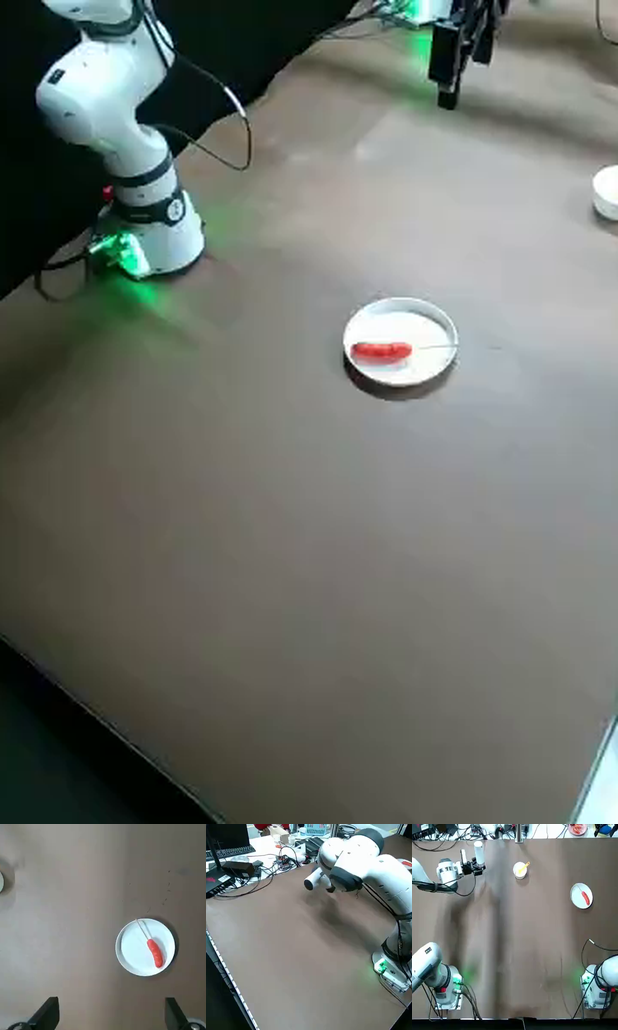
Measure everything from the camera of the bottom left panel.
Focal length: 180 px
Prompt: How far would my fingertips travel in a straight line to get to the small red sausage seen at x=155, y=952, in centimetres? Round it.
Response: 41 centimetres

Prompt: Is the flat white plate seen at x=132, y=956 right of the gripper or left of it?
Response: right

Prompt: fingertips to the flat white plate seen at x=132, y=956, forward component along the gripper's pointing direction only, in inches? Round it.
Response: 17 inches

